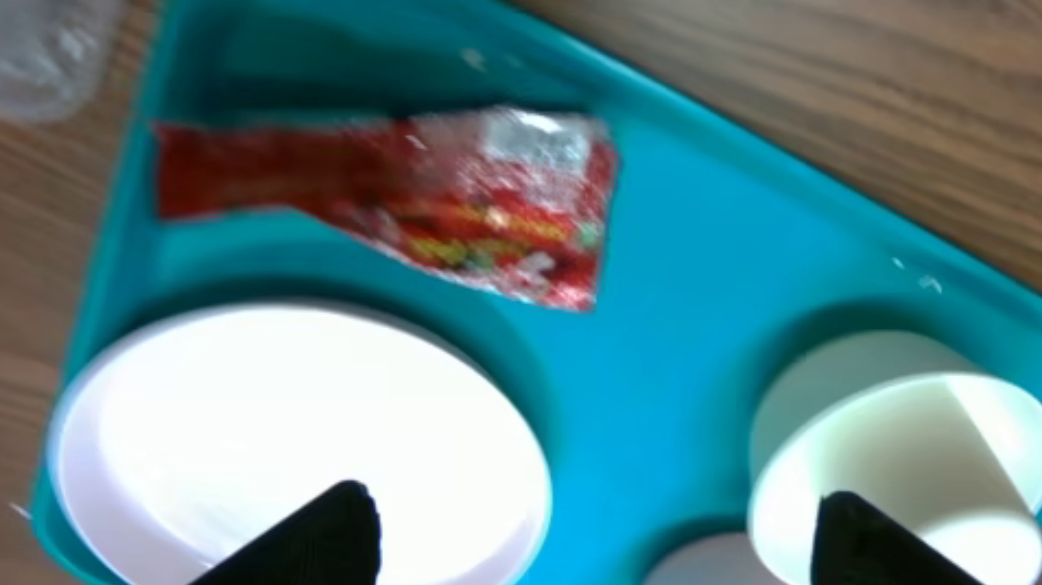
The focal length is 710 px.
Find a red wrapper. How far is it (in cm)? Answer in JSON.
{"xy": [472, 190], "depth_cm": 22.8}
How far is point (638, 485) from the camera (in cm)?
32.3
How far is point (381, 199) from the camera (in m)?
0.22
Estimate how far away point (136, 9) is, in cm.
21.0
